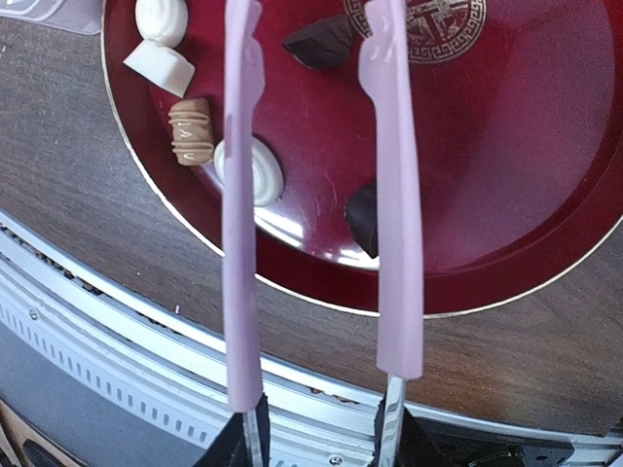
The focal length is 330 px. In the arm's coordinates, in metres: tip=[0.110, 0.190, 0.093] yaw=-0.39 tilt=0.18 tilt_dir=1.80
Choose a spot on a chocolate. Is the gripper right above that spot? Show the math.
Chocolate: pixel (321, 46)
Spot straight below the gripper: (334, 316)
Offset right in the image ≈ -0.004 m
Offset up in the image ≈ 0.116 m
Image right, in the arm's axes = (cos(yaw), sin(yaw)) = (cos(-0.39), sin(-0.39)) = (0.925, -0.380)
Image up, in the arm's axes = (-sin(yaw), cos(yaw)) = (0.380, 0.925)
Move = offset right · image right + offset up · image up = -0.004 · (0.925, -0.380) + 0.116 · (0.380, 0.925) = (0.040, 0.109) m
Goal = tip + move = (0.110, 0.190) + (0.040, 0.109) = (0.150, 0.299) m
Length of the move = √(0.040² + 0.109²) = 0.116 m
Lined up (within 0.02 m)? 0.116 ≥ 0.02, so no
